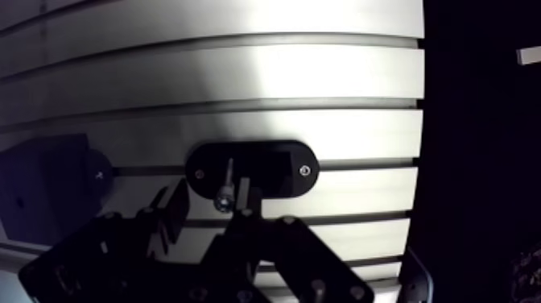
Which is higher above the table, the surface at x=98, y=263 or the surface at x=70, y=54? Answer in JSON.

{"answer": "surface at x=98, y=263"}

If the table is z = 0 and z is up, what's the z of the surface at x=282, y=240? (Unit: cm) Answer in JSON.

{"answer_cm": 13}

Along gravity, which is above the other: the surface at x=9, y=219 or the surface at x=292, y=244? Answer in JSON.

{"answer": "surface at x=292, y=244"}

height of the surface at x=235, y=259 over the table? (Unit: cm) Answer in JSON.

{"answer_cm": 15}

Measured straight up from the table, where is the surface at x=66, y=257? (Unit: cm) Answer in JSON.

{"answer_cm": 15}

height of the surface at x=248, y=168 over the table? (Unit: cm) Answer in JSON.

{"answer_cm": 2}

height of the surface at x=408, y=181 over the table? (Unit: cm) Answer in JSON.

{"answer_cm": 0}

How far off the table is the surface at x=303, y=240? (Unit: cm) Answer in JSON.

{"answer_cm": 13}

